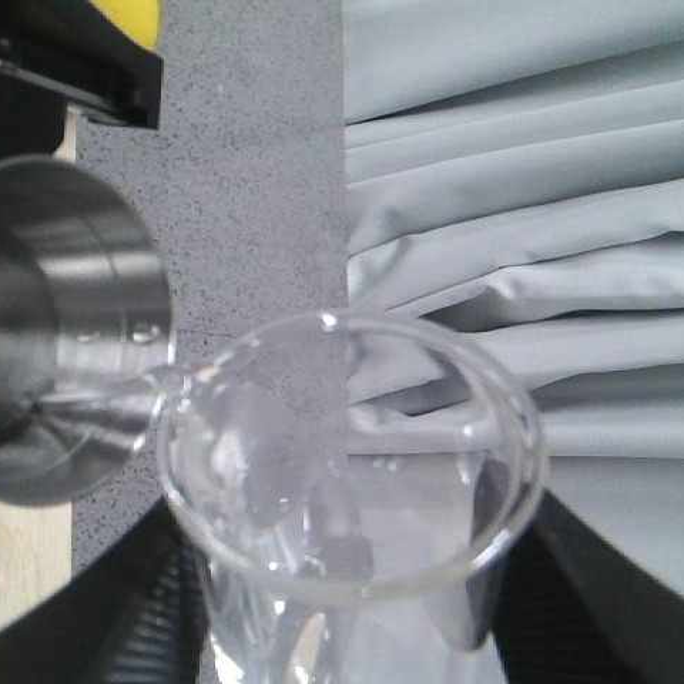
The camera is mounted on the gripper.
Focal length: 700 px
the jigger seen at (34, 292) offset from the jaw tips along pointing direction = 0.01 m.
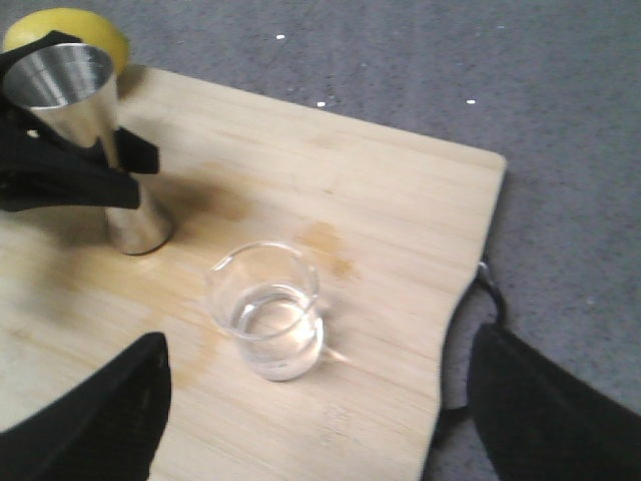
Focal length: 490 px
the jigger seen at (63, 82) offset from the jaw tips along pointing direction = 0.15 m.
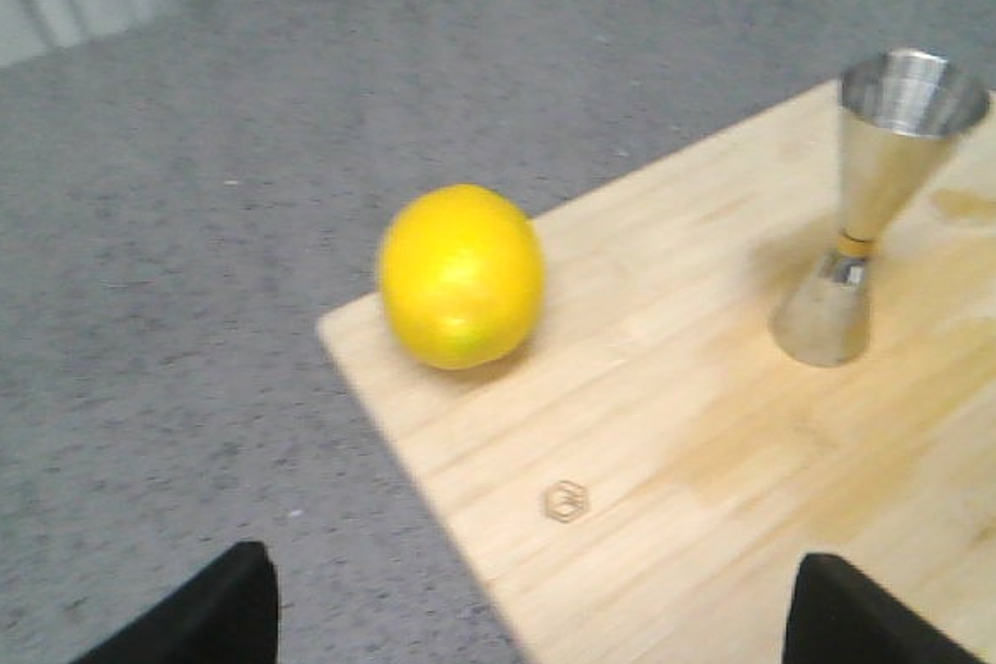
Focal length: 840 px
the lemon seen at (459, 251) offset from the jaw tips along pointing direction = 0.20 m.
